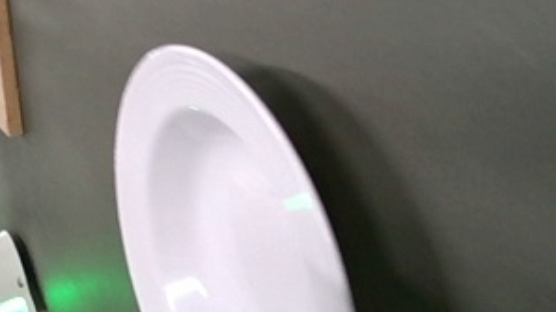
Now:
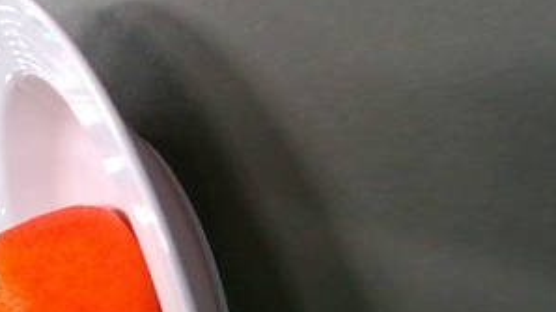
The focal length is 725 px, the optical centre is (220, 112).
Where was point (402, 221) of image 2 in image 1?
[493, 274]
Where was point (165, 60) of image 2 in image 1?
[317, 118]
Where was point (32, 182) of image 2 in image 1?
[172, 170]
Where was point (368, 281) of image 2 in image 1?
[461, 303]
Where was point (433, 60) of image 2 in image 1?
[534, 191]
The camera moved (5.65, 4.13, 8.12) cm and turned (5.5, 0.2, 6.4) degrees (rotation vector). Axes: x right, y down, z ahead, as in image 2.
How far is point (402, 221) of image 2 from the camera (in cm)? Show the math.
Same point in image 1: (493, 274)
Lens distortion: small
With the camera's turn undone = (493, 274) rotated by (-5.5, -0.2, -6.4) degrees = (517, 316)
Shift in x = 517 - 402 = 115 px
Pixels from centre = 517 - 220 = 297 px
Depth = (focal length * move right - pixels from centre * move ahead) / shift = (725 * 5.65 - 297 * 8.12) / 115 = (4096.25 - 2411.64) / 115 = 1684.61 / 115 = 14.6 cm
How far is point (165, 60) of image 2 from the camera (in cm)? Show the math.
Same point in image 1: (317, 118)
Lens distortion: small
With the camera's turn undone = (317, 118) rotated by (-5.5, -0.2, -6.4) degrees = (319, 177)
Shift in x = 319 - 165 = 154 px
Pixels from centre = 319 - 220 = 99 px
Depth = (focal length * move right - pixels from centre * move ahead) / shift = (725 * 5.65 - 99 * 8.12) / 154 = (4096.25 - 803.88) / 154 = 3292.37 / 154 = 21.4 cm
